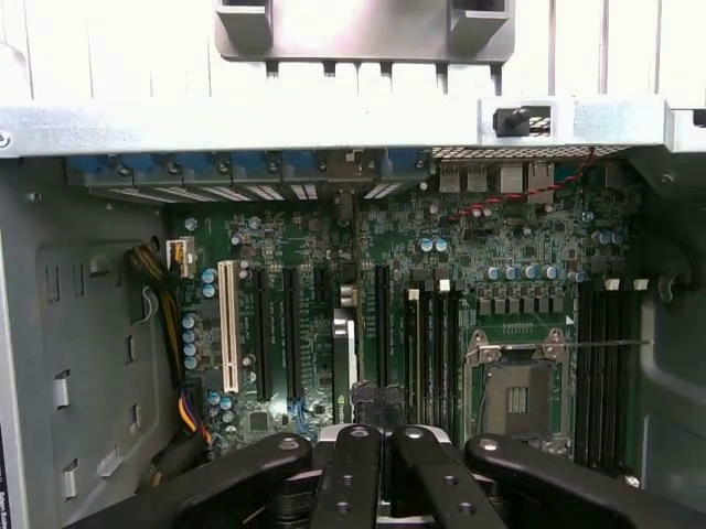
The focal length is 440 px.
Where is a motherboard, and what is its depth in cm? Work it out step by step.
Position in the image: (432, 291)
Endpoints: (182, 309), (581, 309)
Size in the image = 581 - 182 = 399 px
Real size ≈ 27.7 cm
Distance = focal length · real size / size in the image = 440 · 27.7 / 399 = 30.5 cm
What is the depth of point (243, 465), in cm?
9.2
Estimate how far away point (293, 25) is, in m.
0.293
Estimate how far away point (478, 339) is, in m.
0.303
